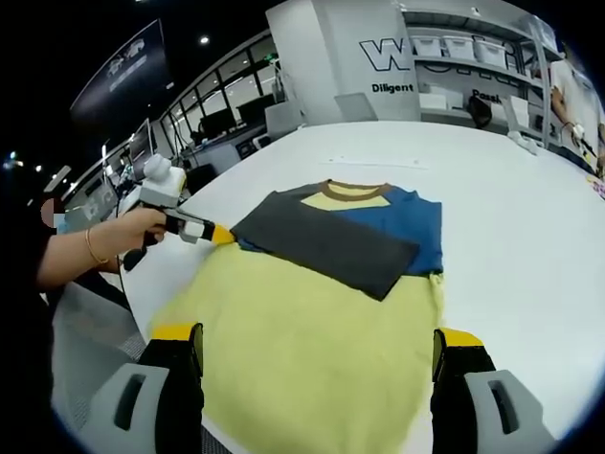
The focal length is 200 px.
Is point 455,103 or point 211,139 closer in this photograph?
point 455,103

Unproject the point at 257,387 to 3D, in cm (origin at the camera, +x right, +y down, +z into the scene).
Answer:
(-4.5, 15.2, 14.5)

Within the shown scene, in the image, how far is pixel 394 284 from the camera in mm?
199

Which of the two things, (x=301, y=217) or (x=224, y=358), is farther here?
(x=301, y=217)

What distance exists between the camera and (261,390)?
0.142 metres

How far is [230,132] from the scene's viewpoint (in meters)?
2.604

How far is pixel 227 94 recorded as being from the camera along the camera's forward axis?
3.449 m

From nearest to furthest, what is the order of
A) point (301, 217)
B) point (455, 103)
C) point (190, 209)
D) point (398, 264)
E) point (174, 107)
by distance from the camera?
point (398, 264) < point (301, 217) < point (190, 209) < point (455, 103) < point (174, 107)

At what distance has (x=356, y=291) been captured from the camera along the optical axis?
0.683 ft

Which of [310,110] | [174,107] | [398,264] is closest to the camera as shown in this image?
[398,264]

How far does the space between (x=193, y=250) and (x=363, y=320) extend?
0.348 m

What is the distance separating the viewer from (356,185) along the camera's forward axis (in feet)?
1.283

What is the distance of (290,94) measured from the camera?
218.9cm

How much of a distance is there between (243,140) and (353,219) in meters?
2.183

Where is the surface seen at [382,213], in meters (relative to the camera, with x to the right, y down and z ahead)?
(0.124, -0.022, 0.296)

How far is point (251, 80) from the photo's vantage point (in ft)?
10.039

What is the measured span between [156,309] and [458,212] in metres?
0.535

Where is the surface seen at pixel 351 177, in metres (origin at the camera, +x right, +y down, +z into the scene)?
(0.108, -0.110, 0.429)

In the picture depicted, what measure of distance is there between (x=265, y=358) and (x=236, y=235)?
23.0cm

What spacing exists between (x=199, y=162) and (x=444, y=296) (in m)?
2.912

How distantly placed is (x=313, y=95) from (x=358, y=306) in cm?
266.6

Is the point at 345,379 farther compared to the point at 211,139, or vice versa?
the point at 211,139

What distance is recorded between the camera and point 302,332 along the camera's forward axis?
186mm
